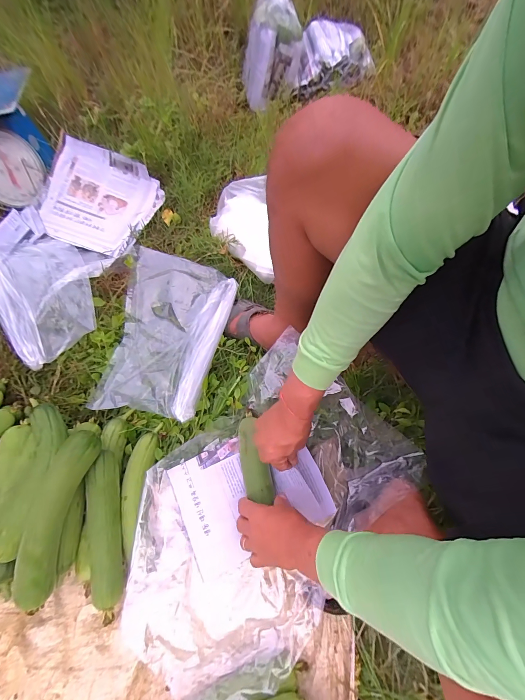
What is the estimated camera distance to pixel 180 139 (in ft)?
2.899

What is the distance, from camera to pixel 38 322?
67.4 cm

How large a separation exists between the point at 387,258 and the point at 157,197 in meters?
0.825

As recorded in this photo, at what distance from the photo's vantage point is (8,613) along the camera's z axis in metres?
0.500

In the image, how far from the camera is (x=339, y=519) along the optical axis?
523 millimetres

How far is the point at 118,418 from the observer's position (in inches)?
24.54

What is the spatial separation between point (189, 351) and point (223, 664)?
53.2cm

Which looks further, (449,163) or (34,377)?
(34,377)

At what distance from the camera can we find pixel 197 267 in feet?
2.334

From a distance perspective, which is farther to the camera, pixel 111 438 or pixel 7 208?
pixel 7 208

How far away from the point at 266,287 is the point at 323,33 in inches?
46.87

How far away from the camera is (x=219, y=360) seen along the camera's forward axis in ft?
2.258

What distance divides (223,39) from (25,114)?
2.760 ft

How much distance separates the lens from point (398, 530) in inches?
17.34

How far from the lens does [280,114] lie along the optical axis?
103.2 centimetres

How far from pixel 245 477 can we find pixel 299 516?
13.8 centimetres

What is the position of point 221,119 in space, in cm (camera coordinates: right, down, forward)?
(-13.1, -73.6, 95.0)

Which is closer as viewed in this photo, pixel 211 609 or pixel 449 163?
pixel 449 163

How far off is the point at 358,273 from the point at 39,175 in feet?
3.513

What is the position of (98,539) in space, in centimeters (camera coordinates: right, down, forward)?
(-26.9, 31.2, 48.9)

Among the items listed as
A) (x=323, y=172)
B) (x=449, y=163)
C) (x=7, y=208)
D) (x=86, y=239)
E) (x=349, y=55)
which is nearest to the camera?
(x=449, y=163)

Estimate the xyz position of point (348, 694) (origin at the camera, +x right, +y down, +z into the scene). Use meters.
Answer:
(0.132, 0.528, 0.456)

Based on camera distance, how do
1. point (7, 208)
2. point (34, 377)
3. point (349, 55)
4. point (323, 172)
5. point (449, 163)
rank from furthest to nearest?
point (349, 55) → point (7, 208) → point (34, 377) → point (323, 172) → point (449, 163)
